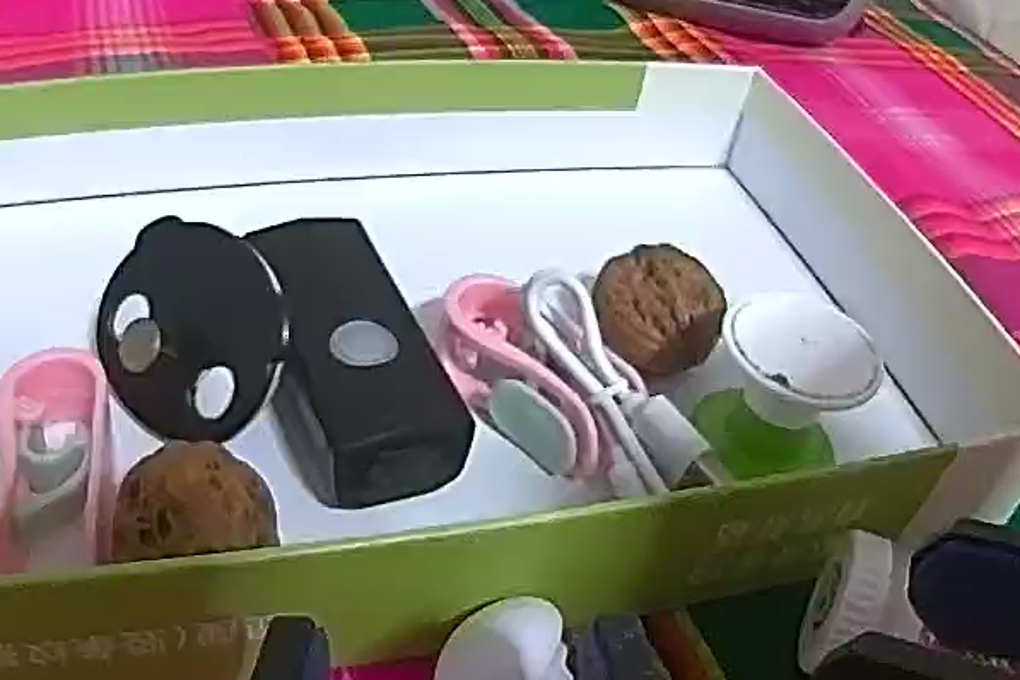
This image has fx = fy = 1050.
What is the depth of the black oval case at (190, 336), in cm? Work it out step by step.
True size ≈ 4.2 cm
Edge pixels: (144, 429), (239, 238)
Apparent size = √((239 - 144)² + (429 - 238)²) = 213 px
Distance = focal length × true size / apparent size = 1050 × 4.2 / 213 = 20.7 cm
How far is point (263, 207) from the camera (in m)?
0.26
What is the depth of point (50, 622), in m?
0.14
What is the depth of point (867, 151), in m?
0.34
